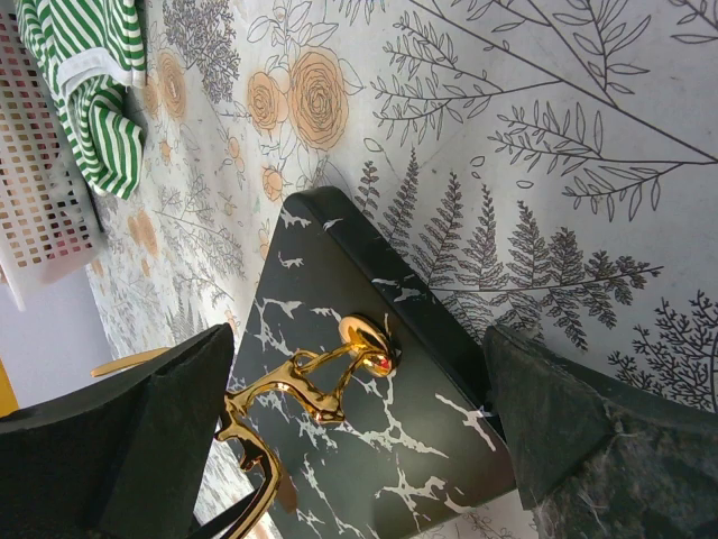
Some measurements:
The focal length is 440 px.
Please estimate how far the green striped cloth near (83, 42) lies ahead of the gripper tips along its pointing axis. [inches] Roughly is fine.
10

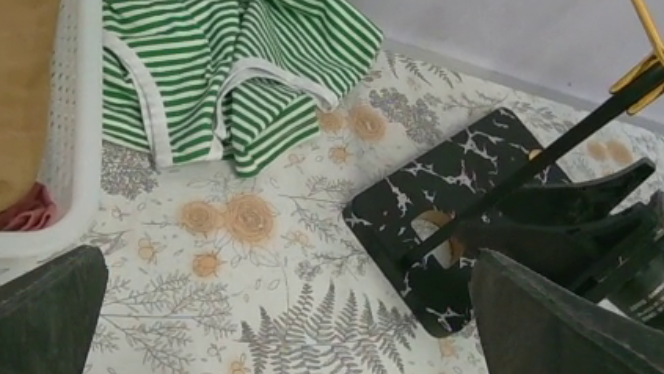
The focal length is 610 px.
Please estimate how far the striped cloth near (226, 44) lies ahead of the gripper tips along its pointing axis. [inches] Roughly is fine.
14

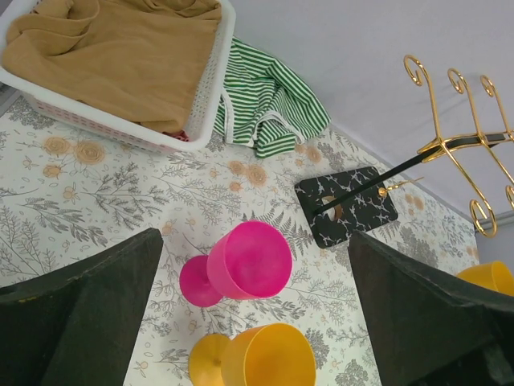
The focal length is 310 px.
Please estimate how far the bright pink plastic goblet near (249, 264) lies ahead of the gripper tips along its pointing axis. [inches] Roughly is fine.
4

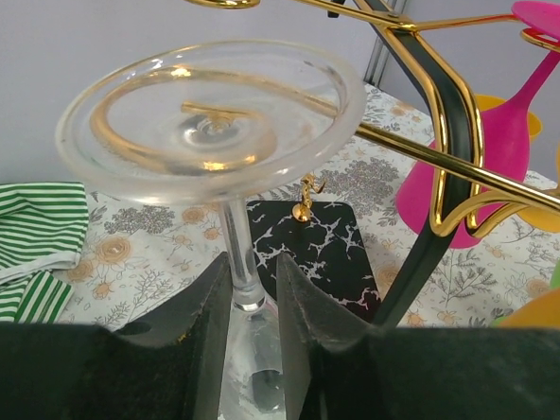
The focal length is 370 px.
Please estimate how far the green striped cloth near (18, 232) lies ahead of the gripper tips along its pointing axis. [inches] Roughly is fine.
7

